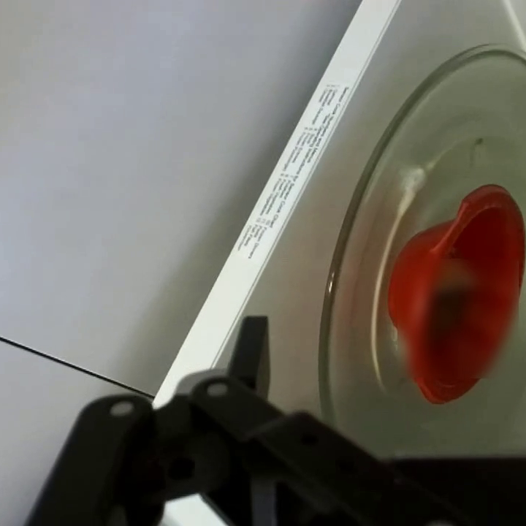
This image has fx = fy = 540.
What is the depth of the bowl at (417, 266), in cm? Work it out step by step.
Actual span: about 13.8 cm
Opposite edges: (431, 402), (474, 190)
Span in pixels = sqrt((474 - 431)^2 + (402 - 190)^2) = 216 px
Distance = focal length * actual span / span in pixels = 540 * 13.8 / 216 = 34.5 cm
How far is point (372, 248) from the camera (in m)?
0.34
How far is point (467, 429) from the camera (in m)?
0.54
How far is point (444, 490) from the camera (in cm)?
8.7
